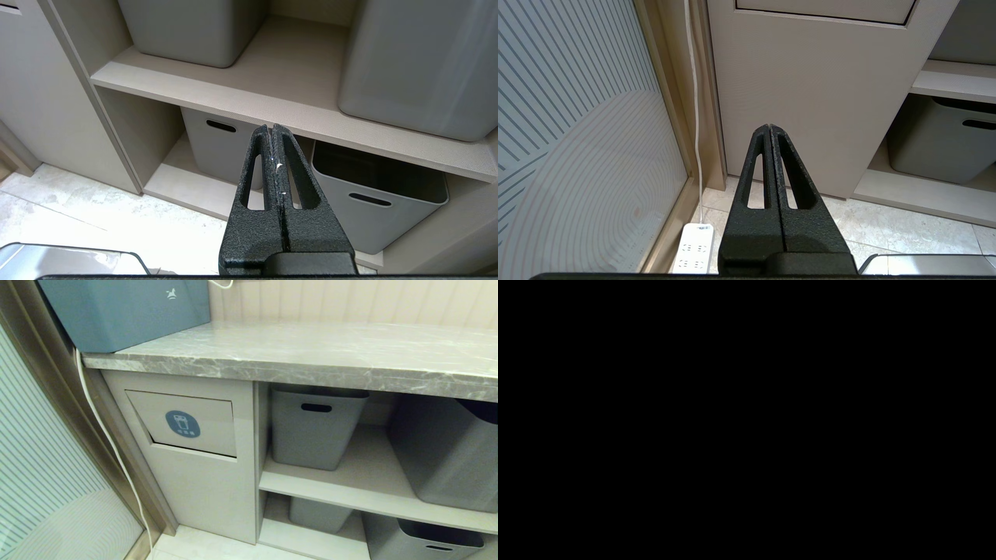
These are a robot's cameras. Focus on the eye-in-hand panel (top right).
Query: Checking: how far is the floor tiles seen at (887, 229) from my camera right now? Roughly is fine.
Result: about 78 centimetres
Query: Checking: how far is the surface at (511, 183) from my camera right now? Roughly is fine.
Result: about 28 centimetres
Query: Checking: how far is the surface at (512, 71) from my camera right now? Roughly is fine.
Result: about 26 centimetres
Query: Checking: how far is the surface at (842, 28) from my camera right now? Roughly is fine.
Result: about 45 centimetres
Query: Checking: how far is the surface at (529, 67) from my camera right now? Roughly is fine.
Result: about 27 centimetres
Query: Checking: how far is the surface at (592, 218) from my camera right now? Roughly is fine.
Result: about 41 centimetres
